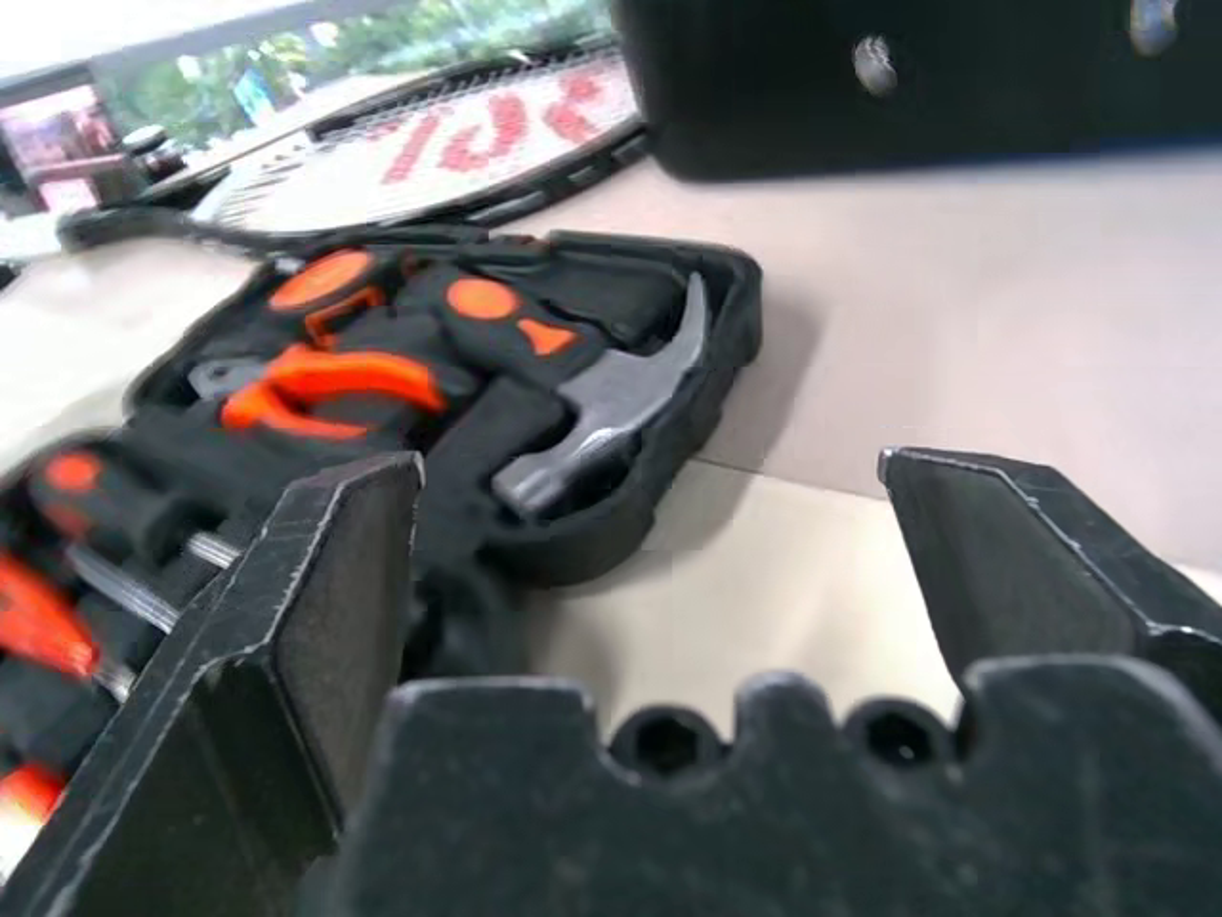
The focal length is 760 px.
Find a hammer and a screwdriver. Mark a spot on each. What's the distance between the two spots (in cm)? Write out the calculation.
Hammer: pixel (621, 392), depth ≈ 22.0 cm
Screwdriver: pixel (96, 501), depth ≈ 23.9 cm
Gap across the image ≈ 17.3 cm
Depth gap = 23.9 − 22.0 = 1.9 cm
Straight-line distance = √(gap across the image² + depth gap²) = √(17.3² + 1.9²) = 17.4 cm
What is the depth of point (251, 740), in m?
0.06
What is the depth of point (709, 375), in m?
0.21
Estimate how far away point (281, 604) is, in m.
0.06
